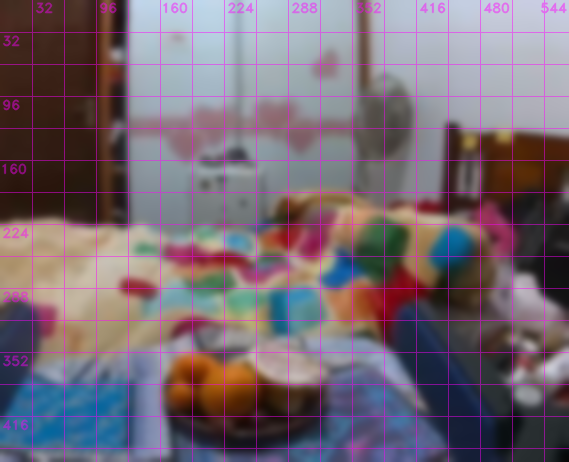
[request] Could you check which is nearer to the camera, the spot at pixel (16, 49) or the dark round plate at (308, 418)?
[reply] Pretty sure it's the dark round plate at (308, 418).
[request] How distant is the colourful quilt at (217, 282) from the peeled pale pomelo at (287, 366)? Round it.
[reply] About 0.5 m.
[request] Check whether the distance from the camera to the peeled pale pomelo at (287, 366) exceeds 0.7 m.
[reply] No
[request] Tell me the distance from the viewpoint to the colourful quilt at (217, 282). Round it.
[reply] Estimated at 0.9 m.
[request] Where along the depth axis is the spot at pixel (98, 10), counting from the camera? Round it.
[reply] 2.3 m from the camera.
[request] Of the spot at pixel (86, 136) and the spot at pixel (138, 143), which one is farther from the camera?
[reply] The spot at pixel (86, 136) sits farther back.
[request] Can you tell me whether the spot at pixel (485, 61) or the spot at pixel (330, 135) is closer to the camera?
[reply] The spot at pixel (485, 61), it seems.
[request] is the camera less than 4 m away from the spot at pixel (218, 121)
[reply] Yes
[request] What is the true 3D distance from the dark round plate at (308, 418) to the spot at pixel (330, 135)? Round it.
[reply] The distance is about 2.2 m.
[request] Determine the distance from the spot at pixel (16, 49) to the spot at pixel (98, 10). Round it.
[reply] Looks like 0.6 m.
